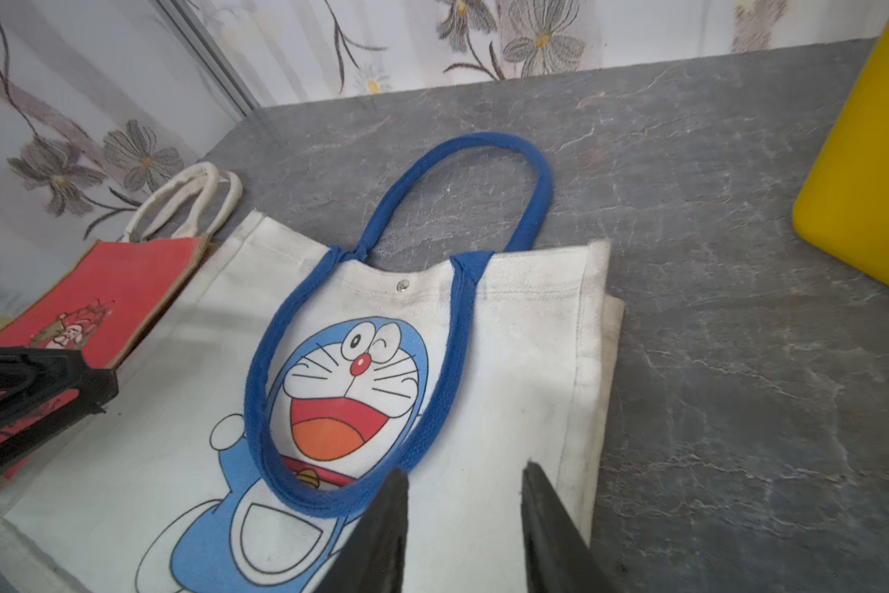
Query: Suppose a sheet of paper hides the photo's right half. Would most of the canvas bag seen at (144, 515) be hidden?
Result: No.
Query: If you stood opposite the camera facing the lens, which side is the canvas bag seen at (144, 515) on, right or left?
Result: Right.
